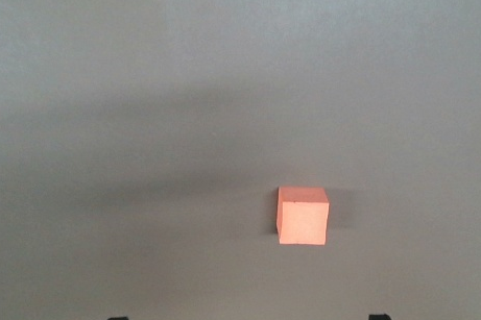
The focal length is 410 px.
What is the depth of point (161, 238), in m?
0.59
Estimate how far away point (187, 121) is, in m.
0.53
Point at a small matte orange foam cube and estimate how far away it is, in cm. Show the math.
Position in the image: (303, 206)
Endpoints: (301, 243), (303, 188)
Span in pixels = √((303 − 301)² + (243 − 188)²) = 55 px
True span ≈ 7.6 cm
Distance = focal length × true span / span in pixels = 410 × 7.6 / 55 = 56.7 cm
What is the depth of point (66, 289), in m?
0.61
